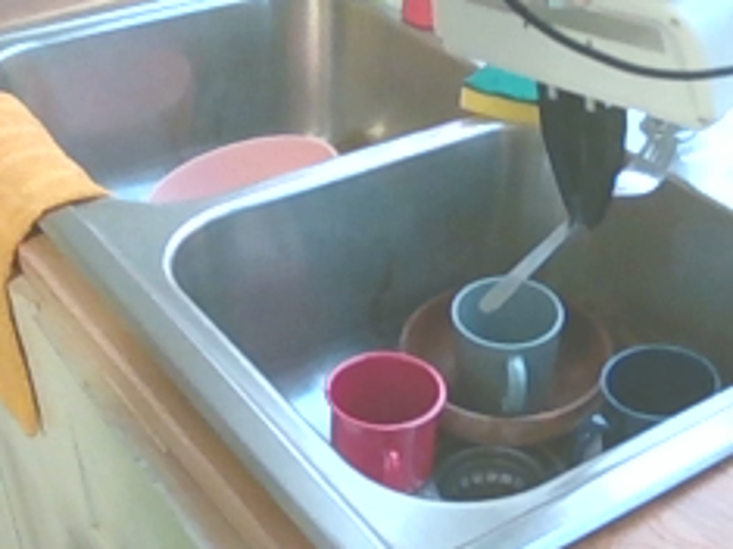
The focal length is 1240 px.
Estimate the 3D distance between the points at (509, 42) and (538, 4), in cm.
3.4
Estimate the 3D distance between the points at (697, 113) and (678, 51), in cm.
3.4
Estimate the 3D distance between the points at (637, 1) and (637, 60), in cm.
4.1
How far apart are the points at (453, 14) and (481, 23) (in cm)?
2.3
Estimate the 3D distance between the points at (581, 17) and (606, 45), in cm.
2.1
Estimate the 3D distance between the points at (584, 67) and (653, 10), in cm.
6.8
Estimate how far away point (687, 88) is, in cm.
62.8
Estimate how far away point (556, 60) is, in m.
0.686
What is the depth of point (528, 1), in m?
0.681
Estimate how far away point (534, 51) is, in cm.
69.5
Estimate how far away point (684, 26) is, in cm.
60.0
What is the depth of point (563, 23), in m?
0.667
